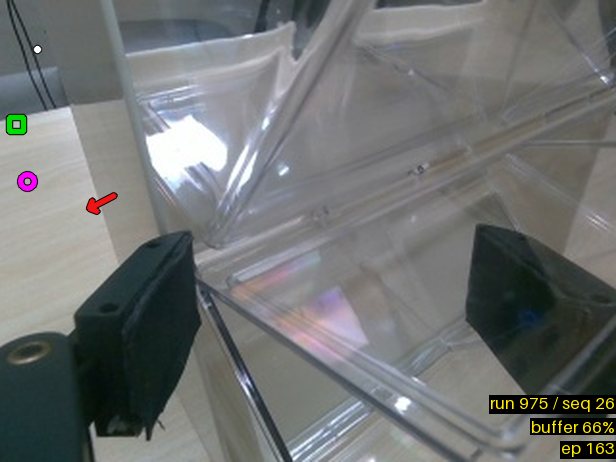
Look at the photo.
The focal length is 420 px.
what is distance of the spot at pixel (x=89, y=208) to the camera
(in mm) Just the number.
289

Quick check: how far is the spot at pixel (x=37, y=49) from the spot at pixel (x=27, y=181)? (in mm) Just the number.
1297

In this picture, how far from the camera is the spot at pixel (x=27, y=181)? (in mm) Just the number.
303

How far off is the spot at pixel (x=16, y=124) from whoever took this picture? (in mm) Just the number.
353

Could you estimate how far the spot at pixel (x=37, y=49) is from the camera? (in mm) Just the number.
1286

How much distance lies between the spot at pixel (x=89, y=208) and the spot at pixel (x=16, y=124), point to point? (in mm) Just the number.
141

